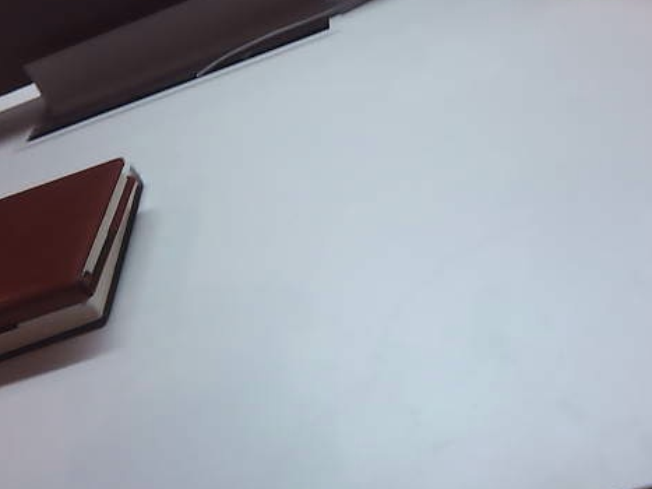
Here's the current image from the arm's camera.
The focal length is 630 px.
shallower of the spot at pixel <321, 80> and the black book at <105, 289> = the black book at <105, 289>
the red book at <13, 252> depth from viewpoint = 47 cm
3D distance between the spot at pixel <56, 17> and the red book at <13, 252> = 43 cm
the spot at pixel <610, 396> camera range = 27 cm
estimated depth of the spot at pixel <109, 358> = 41 cm
the spot at pixel <610, 396> → the black book at <105, 289> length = 33 cm
Distance (the spot at pixel <109, 358>, the spot at pixel <439, 52>) = 37 cm
the spot at pixel <377, 67> camera range = 59 cm
